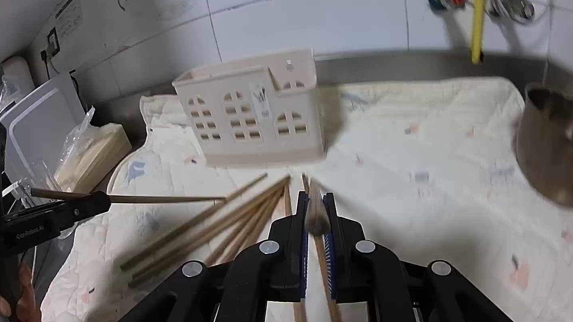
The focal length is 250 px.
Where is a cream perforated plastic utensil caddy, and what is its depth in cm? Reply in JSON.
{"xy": [249, 110], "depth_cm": 30.1}
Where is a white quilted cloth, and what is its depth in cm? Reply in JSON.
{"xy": [418, 164], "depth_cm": 30.0}
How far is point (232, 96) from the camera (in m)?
0.291
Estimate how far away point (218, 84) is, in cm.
28.1
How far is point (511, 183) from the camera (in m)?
0.231
